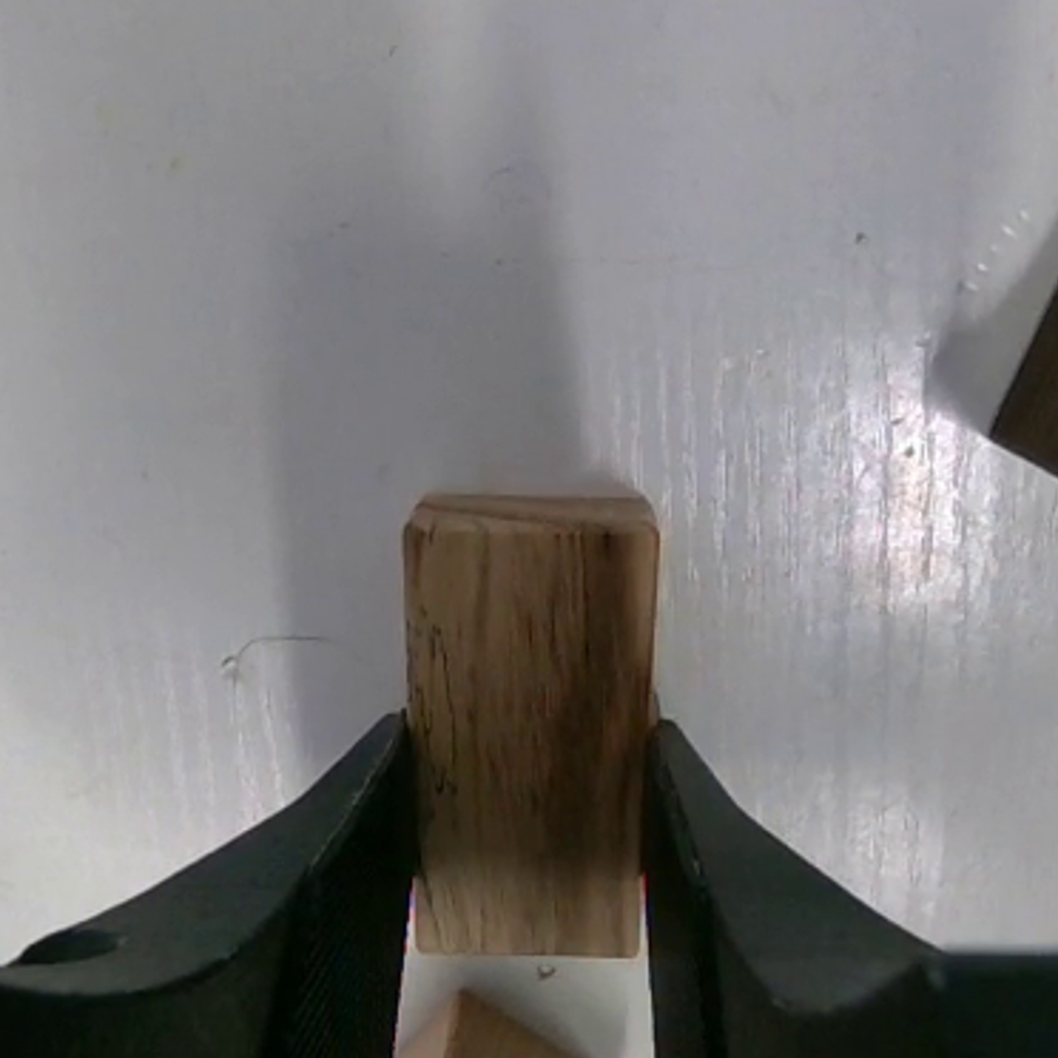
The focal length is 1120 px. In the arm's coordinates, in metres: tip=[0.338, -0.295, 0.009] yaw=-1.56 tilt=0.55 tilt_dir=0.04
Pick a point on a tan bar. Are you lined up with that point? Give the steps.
Tan bar: at (530, 604)
Where the gripper would land: (531, 742)
Offset right in the image ~ 0.001 m
Offset up in the image ~ 0.023 m
Image right, in the arm's axes = (cos(yaw), sin(yaw)) = (cos(-1.56), sin(-1.56)) = (0.011, -1.000)
Image up, in the arm's axes = (-sin(yaw), cos(yaw)) = (1.000, 0.011)
Move = offset right * image right + offset up * image up = 0.001 * (0.011, -1.000) + 0.023 * (1.000, 0.011) = (0.023, -0.001) m
Target = tip + move = (0.338, -0.295) + (0.023, -0.001) = (0.361, -0.296) m
Length of the move = sqrt(0.023**2 + (-0.001)**2) = 0.023 m
Lined up (within 0.02 m)? 0.023 >= 0.02, so no
